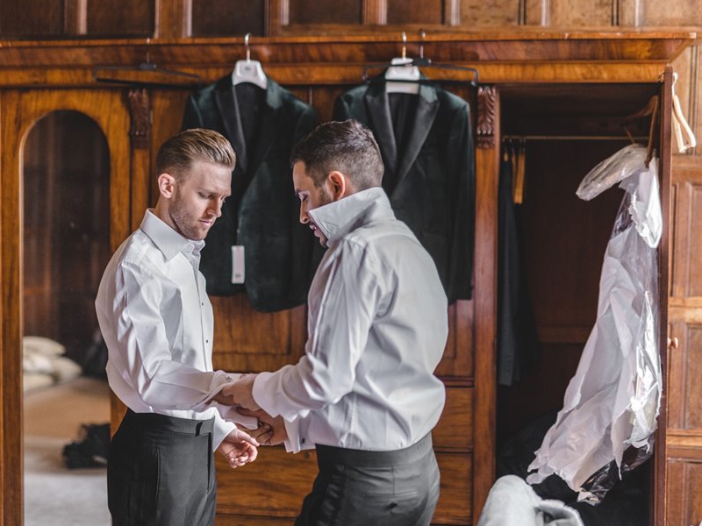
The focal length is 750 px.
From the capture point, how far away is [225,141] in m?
2.12

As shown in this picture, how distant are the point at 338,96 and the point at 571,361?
5.90ft

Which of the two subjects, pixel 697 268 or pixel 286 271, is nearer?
pixel 286 271

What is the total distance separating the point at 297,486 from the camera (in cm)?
290

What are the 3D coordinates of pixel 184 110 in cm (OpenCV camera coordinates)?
(-64, -58, 287)

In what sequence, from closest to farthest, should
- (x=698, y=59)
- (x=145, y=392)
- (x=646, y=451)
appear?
(x=145, y=392), (x=646, y=451), (x=698, y=59)

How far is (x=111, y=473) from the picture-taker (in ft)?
6.65

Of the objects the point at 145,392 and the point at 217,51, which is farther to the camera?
the point at 217,51

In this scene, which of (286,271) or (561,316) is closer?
(286,271)

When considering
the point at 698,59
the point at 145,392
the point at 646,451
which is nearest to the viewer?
the point at 145,392

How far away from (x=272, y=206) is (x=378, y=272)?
4.11ft

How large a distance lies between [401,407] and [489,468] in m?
1.23

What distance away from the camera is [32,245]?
118 inches

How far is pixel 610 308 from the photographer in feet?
9.09

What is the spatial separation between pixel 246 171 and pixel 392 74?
2.16 feet

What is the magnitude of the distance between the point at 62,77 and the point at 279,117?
35.0 inches

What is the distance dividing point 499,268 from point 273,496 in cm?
135

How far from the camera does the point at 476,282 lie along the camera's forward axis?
111 inches

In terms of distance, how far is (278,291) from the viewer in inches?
113

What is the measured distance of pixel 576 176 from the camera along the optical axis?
11.9 ft

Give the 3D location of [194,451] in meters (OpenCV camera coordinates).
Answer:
(-0.43, 0.51, 2.05)

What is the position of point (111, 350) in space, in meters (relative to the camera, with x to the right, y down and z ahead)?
(-0.63, 0.23, 1.99)

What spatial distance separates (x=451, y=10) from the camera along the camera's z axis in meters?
3.35
